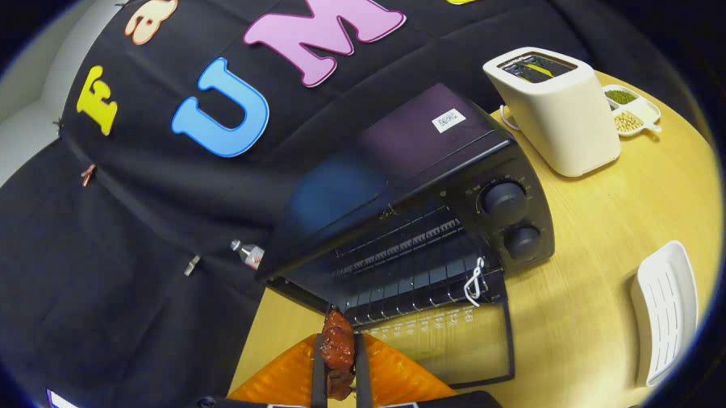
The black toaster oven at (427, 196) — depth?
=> about 0.192 m
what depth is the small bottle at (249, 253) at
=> about 0.587 m
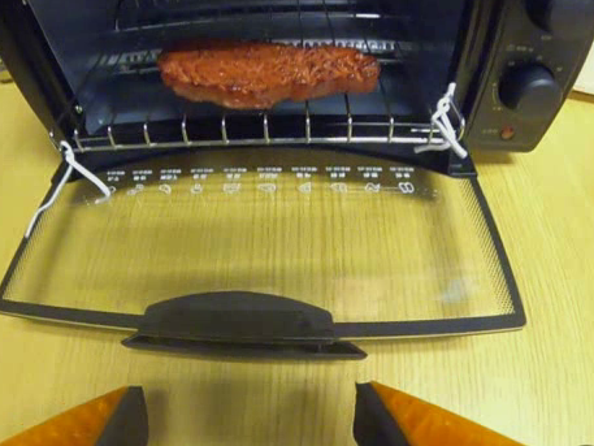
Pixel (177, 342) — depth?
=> about 0.195 m
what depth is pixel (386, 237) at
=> about 0.245 m
